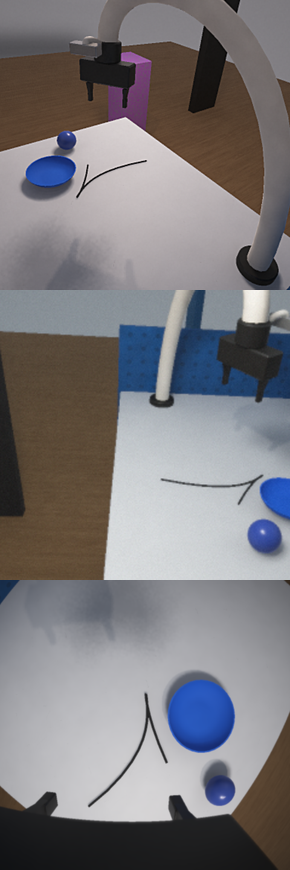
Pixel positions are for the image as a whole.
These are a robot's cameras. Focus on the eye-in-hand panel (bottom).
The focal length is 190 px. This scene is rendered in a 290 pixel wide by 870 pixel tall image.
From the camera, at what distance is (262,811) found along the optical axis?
1.378m

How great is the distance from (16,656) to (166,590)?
15.92 inches

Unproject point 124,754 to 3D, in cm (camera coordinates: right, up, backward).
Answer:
(-4.2, -6.1, -39.1)

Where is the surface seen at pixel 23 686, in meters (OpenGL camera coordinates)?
(-0.283, 0.091, -0.375)

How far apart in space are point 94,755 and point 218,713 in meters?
0.280

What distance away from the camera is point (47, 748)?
15.05 inches

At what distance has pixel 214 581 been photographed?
387 mm

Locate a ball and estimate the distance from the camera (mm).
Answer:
(220, 790), 340 mm

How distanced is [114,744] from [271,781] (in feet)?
5.252

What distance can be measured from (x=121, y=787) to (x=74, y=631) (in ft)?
1.199

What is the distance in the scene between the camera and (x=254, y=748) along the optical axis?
40.5 centimetres

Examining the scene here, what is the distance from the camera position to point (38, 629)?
37.1cm

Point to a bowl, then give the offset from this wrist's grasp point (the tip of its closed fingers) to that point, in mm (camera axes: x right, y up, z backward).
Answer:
(201,716), offset (145, 79, -254)

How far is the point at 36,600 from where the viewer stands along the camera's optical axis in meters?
0.367

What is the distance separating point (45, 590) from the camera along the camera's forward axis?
36.7cm

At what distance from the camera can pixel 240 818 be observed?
4.487 feet
